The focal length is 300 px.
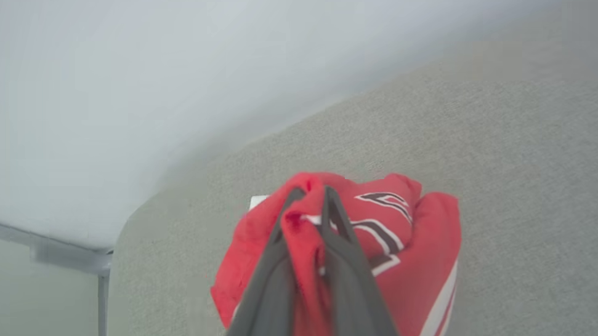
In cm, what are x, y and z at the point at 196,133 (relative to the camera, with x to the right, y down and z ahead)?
(-18.9, -6.3, 56.9)

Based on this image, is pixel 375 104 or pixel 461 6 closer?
pixel 375 104

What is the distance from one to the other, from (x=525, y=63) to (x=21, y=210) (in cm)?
88.2

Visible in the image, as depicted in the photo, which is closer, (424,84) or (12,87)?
(424,84)

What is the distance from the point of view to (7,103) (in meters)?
0.432

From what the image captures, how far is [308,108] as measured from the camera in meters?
0.582

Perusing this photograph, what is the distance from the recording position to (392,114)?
13.68 inches

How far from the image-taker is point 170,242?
36.7 centimetres

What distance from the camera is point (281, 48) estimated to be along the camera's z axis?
18.64 inches

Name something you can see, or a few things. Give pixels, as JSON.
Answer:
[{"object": "garment", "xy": [405, 252]}]

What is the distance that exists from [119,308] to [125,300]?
0.012 m

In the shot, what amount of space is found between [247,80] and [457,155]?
35.1 centimetres

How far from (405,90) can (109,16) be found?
1.230 ft

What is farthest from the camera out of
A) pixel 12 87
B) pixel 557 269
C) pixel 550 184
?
pixel 12 87

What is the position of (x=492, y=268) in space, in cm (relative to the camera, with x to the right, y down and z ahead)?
(15.9, 8.3, 23.1)

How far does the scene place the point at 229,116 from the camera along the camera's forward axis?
1.819ft

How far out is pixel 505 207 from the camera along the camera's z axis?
24.9cm

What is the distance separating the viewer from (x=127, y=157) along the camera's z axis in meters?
0.572
